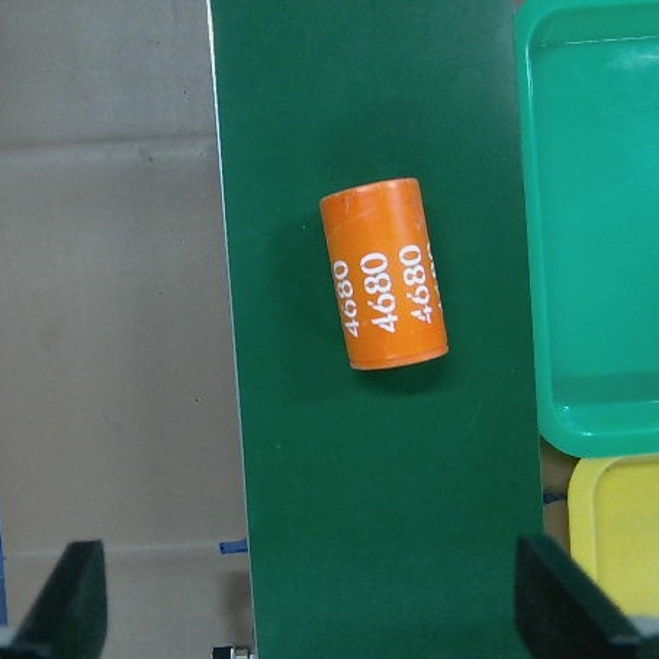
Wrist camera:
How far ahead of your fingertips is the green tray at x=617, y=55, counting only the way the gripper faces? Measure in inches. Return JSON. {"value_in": 9.9}
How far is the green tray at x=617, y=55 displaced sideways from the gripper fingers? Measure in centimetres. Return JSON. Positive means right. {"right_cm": 20.0}
